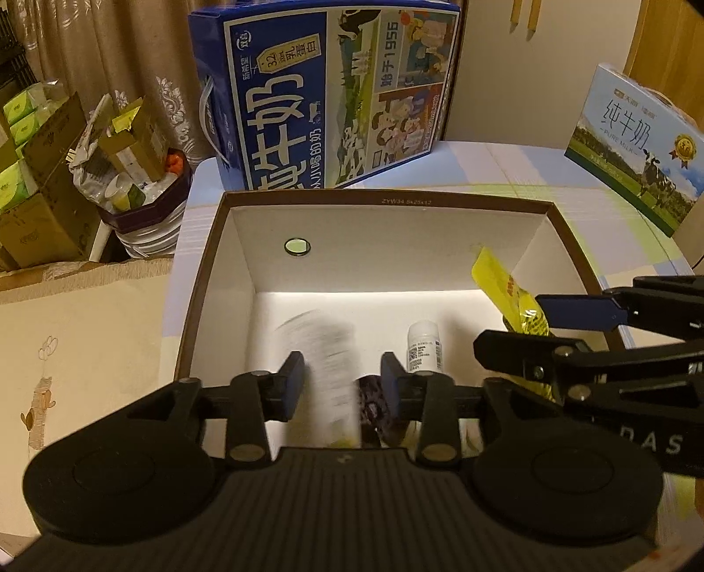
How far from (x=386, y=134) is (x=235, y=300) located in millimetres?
261

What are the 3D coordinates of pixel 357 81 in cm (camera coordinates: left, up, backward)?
(-1.2, 19.3, -27.8)

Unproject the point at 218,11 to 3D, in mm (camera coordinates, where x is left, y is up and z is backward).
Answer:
(92, 196, -166)

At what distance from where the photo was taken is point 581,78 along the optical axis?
0.500 metres

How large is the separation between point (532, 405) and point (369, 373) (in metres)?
0.187

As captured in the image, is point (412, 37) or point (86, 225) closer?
point (412, 37)

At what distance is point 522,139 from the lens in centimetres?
82.9

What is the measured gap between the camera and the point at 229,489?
4.8 centimetres

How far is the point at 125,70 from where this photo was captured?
896 millimetres

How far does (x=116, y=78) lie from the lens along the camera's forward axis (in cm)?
89.5

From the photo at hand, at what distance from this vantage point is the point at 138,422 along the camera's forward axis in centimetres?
6.2

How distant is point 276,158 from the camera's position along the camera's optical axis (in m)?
0.294

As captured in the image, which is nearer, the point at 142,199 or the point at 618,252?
the point at 618,252

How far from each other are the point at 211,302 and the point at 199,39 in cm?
22.2

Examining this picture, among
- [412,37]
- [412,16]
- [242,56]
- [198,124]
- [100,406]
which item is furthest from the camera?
[198,124]

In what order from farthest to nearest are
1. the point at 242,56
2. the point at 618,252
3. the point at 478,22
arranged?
the point at 478,22 > the point at 618,252 > the point at 242,56

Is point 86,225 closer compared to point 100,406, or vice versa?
point 100,406

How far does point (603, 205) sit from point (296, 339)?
516 mm

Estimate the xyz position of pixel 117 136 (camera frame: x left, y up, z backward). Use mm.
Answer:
(559, 351, -607)

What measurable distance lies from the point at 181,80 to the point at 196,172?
1017 millimetres

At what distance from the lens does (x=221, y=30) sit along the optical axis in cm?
17.1

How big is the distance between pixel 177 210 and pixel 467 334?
0.800 metres

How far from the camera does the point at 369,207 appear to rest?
21.6cm
